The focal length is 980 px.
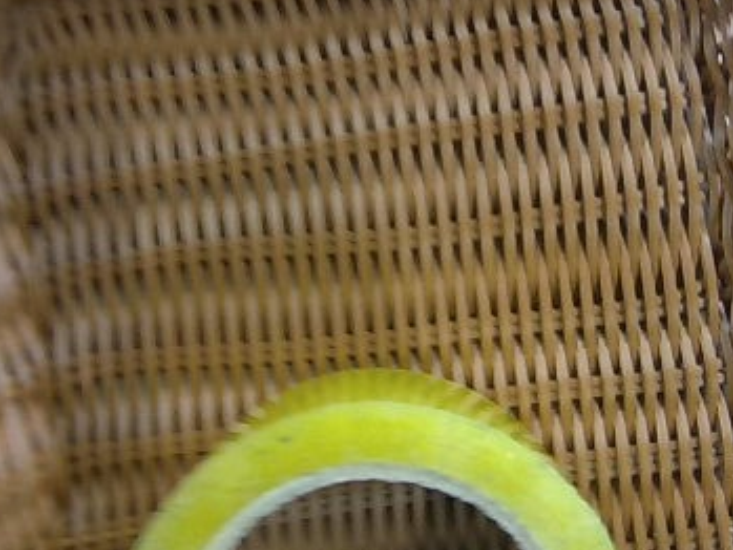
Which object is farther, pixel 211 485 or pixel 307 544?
pixel 307 544

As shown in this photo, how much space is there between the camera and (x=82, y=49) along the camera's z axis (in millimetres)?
242

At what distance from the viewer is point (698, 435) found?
242 mm

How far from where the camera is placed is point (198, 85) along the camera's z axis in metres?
0.242

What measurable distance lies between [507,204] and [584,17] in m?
0.051

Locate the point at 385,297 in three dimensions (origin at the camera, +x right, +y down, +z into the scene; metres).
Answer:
(0.005, 0.005, 0.246)

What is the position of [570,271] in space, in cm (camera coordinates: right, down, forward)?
(5.1, -0.1, 24.4)

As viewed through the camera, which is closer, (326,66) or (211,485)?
(211,485)

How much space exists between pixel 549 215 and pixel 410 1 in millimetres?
64

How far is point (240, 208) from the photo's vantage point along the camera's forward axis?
0.800ft

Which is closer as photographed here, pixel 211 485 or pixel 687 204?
pixel 211 485

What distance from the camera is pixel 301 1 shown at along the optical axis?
0.790 feet

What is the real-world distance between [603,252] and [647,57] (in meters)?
0.050

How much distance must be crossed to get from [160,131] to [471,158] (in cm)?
7.7

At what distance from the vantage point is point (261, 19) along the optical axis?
0.243 metres

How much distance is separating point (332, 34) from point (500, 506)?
0.392ft

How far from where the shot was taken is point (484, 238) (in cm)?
24.3

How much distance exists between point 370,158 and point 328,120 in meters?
0.014

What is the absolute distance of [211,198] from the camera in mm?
245

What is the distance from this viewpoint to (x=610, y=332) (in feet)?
0.799

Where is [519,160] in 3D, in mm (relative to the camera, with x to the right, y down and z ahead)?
(38, -29, 242)
